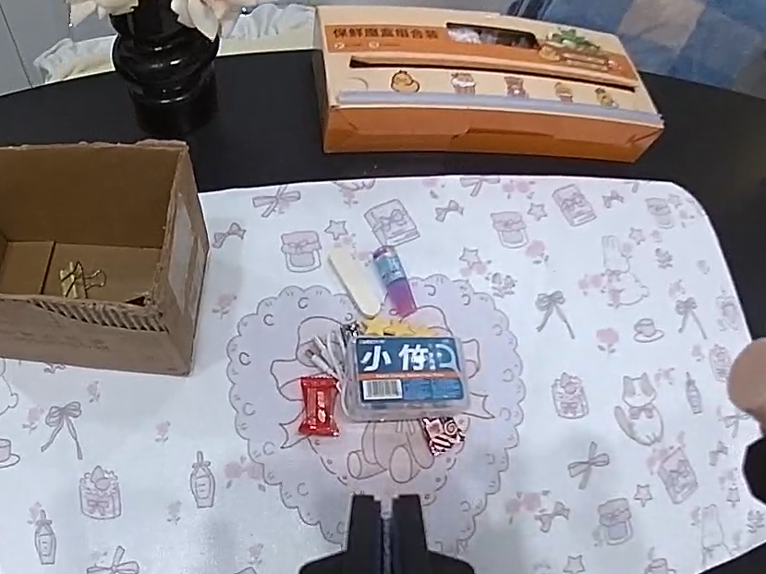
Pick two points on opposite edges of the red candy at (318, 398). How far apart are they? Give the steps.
Physical size ≈ 4.5 cm
Opposite edges: (318, 375), (318, 435)
Size in pixels = 435 - 375 = 60 px
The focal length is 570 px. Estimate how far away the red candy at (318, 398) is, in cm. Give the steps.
Depth = focal length · physical size / size in pixels = 570 · 4.5 / 60 = 42.8 cm
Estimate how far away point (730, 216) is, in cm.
56.3
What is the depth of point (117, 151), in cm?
30.8
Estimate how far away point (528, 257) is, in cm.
48.7
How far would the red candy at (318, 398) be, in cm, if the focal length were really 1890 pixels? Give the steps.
Depth = focal length · physical size / size in pixels = 1890 · 4.5 / 60 = 141.8 cm
